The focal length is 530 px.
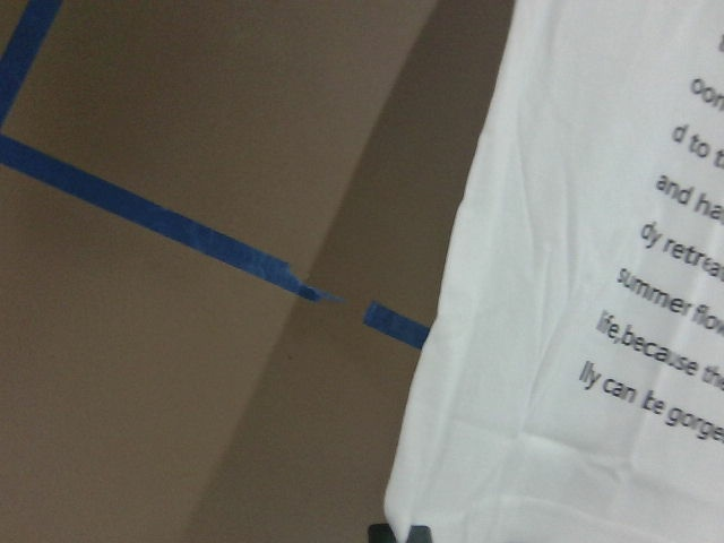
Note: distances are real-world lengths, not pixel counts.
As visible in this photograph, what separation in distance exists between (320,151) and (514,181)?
0.075 metres

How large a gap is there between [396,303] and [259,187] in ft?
0.233

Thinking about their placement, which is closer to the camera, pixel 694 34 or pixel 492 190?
pixel 492 190

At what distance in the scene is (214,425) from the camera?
0.678 feet

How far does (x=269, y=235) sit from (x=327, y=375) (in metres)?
0.060

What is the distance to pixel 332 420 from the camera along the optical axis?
8.41 inches

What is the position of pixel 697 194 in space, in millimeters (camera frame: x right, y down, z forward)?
(145, -35, 227)

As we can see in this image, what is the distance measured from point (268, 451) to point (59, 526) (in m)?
0.084

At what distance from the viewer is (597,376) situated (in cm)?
21.9

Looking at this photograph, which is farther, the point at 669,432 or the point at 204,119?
the point at 669,432

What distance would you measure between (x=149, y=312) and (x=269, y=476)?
0.081m

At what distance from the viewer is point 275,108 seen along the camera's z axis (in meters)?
0.202

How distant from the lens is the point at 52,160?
0.627ft

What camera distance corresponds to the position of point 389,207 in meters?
0.211

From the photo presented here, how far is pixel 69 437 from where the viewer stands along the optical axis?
19.9cm

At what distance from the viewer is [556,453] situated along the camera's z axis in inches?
8.51

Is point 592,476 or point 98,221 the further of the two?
point 592,476

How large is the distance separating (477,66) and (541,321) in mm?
106

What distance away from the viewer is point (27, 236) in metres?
0.192

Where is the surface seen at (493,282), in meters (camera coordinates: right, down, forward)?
(0.048, 0.003, 0.193)

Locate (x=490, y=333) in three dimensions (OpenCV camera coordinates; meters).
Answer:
(0.047, 0.021, 0.193)
